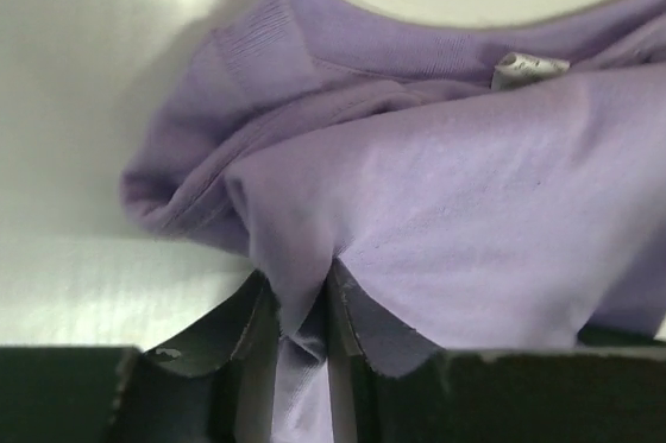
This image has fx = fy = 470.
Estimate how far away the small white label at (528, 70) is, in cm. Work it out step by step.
Real size ≈ 1.0 cm
Opposite edges: (525, 53), (531, 83)
Size in pixels = √((531 − 525)² + (83 − 53)²) = 31 px
Distance from the camera = focal length × real size ÷ size in pixels = 470 × 1.0 ÷ 31 = 15.2 cm
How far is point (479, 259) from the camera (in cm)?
17.5
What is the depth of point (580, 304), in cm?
22.1
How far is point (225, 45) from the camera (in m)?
0.110
